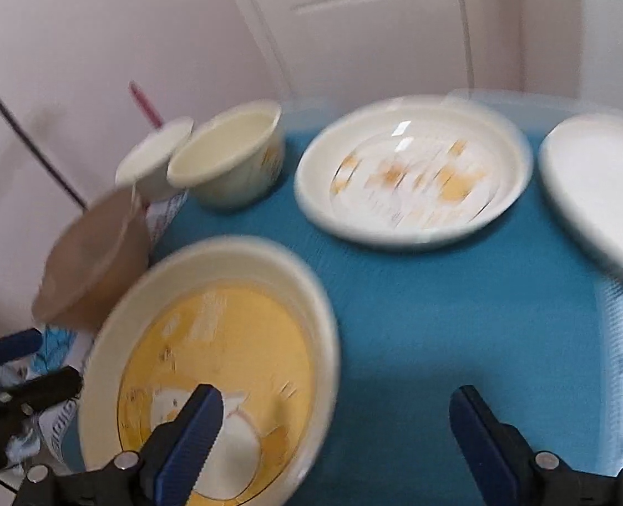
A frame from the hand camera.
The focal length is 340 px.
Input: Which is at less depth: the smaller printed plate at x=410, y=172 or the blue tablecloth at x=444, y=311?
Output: the blue tablecloth
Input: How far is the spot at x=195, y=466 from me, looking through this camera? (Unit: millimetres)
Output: 77 millimetres
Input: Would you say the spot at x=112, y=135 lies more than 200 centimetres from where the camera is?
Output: no
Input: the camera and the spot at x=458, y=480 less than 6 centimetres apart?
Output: no
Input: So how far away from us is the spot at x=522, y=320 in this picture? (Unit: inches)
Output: 6.4 inches
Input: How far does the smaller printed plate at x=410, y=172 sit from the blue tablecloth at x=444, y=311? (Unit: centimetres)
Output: 12.4 centimetres
